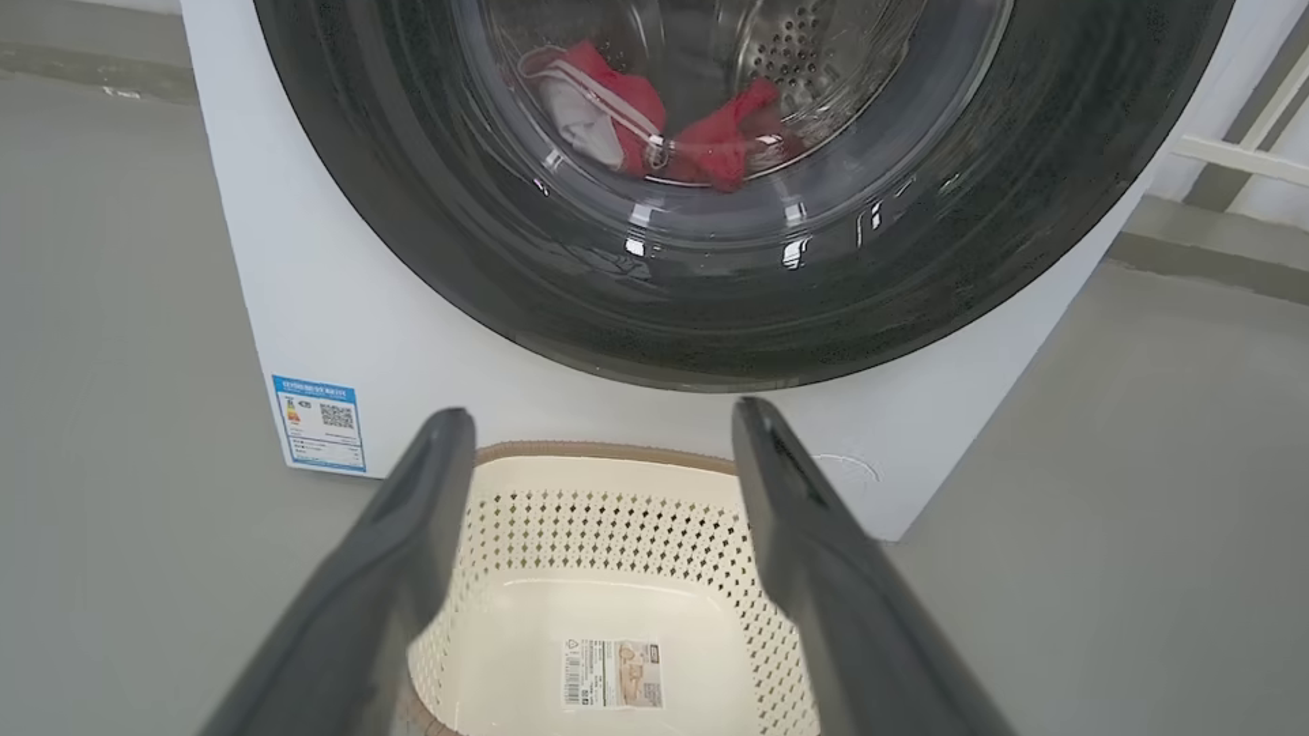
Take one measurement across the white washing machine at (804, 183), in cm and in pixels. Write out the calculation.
Real span ≈ 52.3 cm
Opposite edges: (219, 183), (1140, 183)
Span in pixels = 1140 − 219 = 921 px
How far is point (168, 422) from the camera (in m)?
0.604
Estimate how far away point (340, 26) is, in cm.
32.3
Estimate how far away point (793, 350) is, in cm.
42.2
